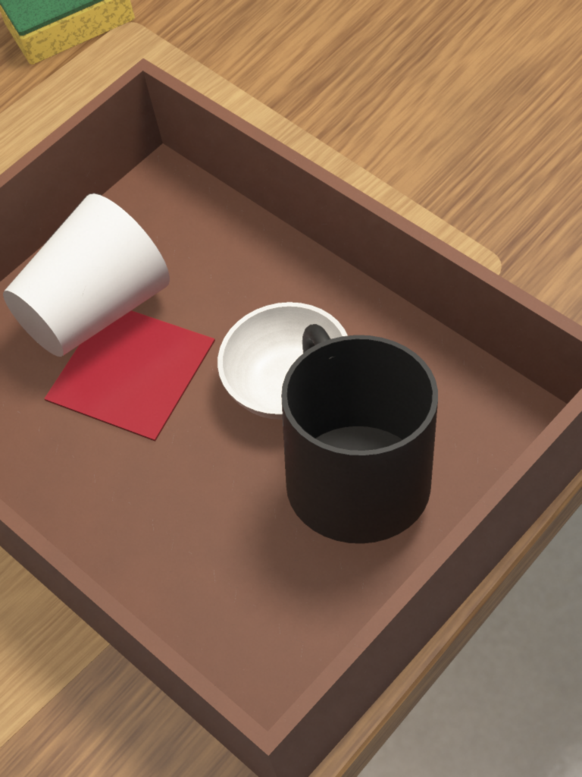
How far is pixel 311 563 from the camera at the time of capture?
0.820 metres

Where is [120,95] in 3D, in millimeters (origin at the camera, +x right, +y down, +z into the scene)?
(-116, -198, 953)

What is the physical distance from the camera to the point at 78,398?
900 mm

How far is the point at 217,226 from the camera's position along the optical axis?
38.11 inches

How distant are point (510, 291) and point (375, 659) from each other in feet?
0.762

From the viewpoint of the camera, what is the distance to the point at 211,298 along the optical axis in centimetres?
93.4

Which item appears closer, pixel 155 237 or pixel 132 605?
pixel 132 605

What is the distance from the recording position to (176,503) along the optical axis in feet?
2.795

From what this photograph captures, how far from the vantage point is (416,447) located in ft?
2.454

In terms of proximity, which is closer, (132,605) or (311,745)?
(311,745)

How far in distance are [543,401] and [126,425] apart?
0.260 meters

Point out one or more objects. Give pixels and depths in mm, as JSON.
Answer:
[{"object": "cup", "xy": [86, 276], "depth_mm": 873}, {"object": "tile", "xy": [131, 373], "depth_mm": 906}]

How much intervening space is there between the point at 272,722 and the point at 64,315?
11.08 inches

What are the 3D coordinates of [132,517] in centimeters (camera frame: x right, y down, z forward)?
(-9.6, 7.8, 85.0)

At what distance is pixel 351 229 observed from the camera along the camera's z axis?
0.902 metres

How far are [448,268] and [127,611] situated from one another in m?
0.284

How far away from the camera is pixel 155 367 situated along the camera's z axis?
0.906m

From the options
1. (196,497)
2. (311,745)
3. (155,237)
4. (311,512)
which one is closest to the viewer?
(311,745)
